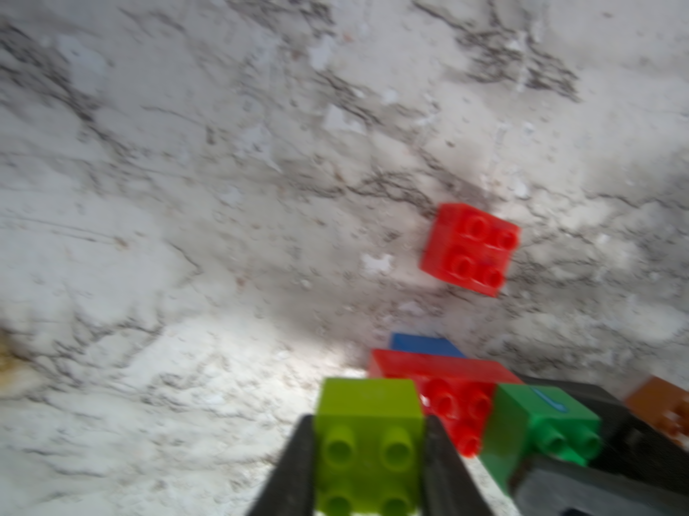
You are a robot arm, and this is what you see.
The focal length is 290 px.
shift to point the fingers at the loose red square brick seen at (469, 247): Right: 0.05 metres / up: 0.04 metres
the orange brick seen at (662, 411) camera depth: 0.18 metres
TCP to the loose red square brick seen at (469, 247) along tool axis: 0.05 metres
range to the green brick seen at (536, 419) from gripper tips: 0.06 metres
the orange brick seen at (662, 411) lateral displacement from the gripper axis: Right: 0.18 metres
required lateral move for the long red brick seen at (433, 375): Right
